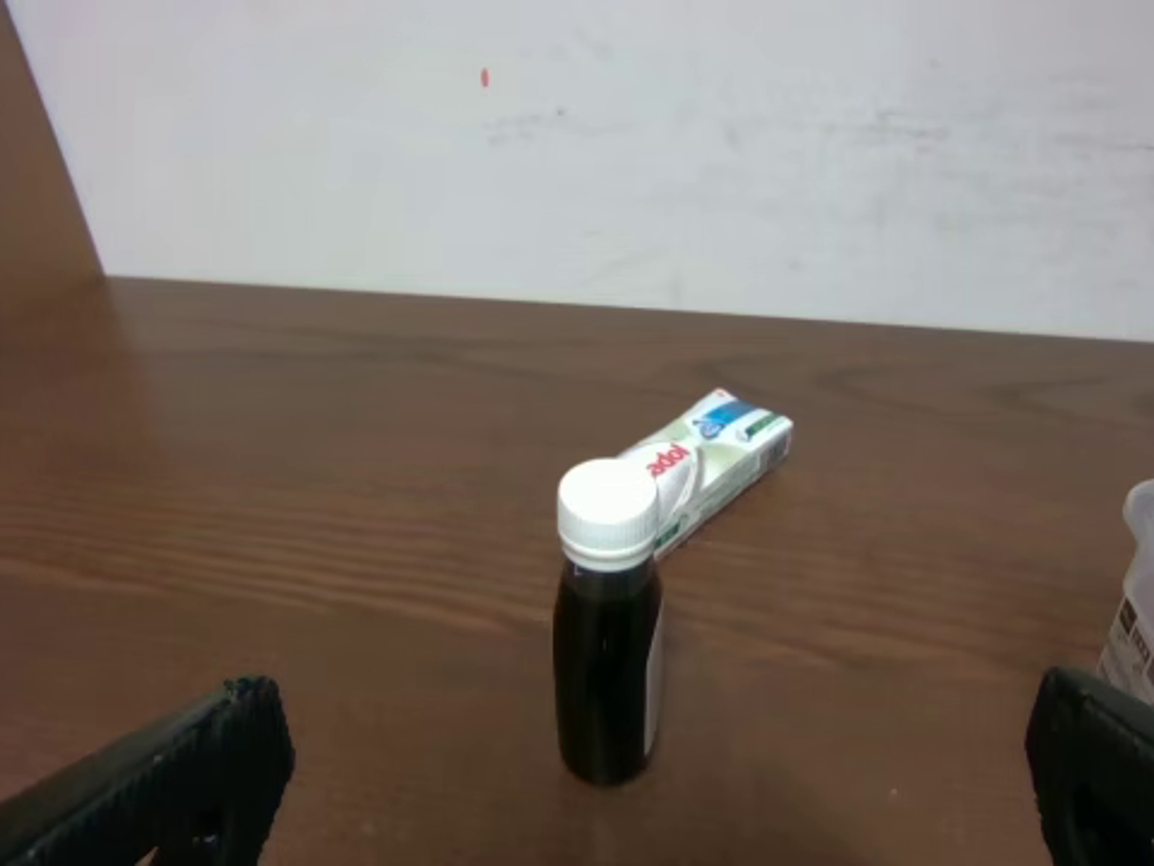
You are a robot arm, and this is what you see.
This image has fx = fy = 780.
need width of the white cap -> 0.029 metres
Edge to edge, how wide is the dark bottle? -> 0.033 metres
For this image, determine the depth of the dark bottle. -> 0.234 metres
